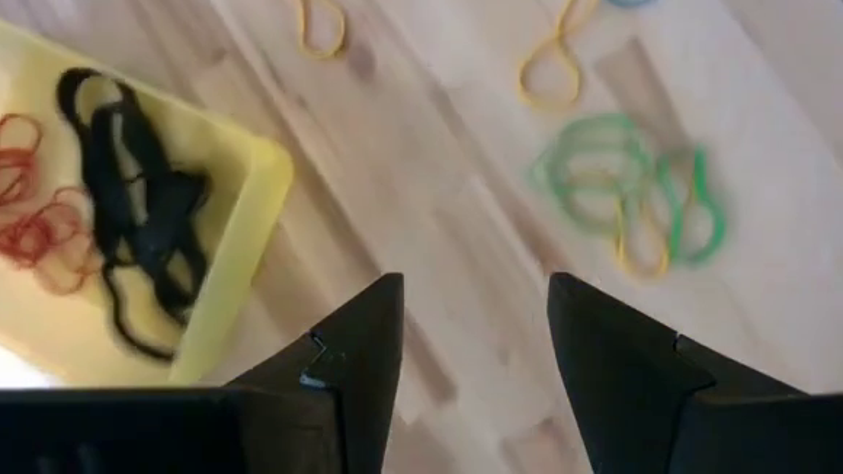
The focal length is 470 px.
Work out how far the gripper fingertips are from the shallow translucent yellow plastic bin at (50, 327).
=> 15.7 in
